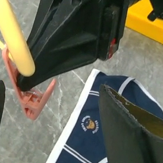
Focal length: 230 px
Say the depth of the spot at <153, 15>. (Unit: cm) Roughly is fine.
28 centimeters
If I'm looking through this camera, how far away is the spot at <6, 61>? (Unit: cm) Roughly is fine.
15 centimeters
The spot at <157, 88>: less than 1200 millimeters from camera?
Yes
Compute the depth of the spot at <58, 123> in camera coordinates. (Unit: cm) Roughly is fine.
50 centimeters
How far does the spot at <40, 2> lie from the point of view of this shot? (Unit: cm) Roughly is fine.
18 centimeters
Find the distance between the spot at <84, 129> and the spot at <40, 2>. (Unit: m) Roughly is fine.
0.36 meters
